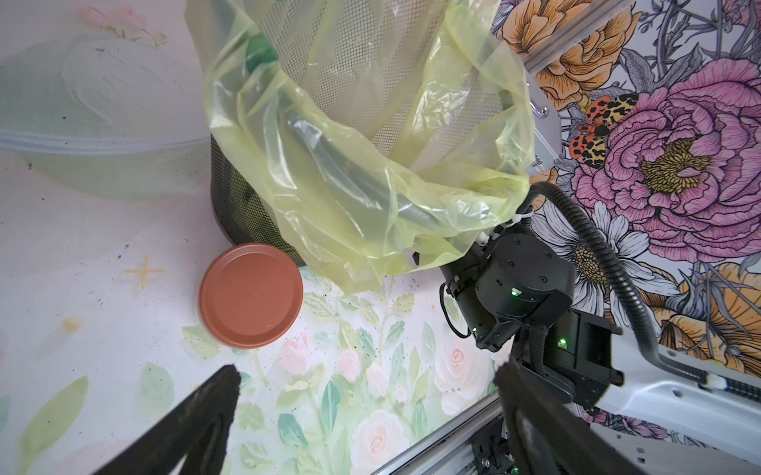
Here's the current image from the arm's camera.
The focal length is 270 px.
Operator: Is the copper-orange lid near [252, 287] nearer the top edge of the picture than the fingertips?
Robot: yes
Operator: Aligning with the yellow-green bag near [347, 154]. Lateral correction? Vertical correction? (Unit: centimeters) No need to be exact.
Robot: left: 1 cm, then up: 7 cm
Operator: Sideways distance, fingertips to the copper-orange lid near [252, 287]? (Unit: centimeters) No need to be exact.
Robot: left: 10 cm
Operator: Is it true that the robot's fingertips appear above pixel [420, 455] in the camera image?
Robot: yes
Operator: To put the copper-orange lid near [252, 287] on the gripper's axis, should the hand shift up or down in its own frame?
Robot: down
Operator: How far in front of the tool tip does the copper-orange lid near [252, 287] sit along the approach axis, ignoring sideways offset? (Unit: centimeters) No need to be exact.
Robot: 11 cm
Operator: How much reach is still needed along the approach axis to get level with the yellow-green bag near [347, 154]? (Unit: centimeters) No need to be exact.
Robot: 5 cm
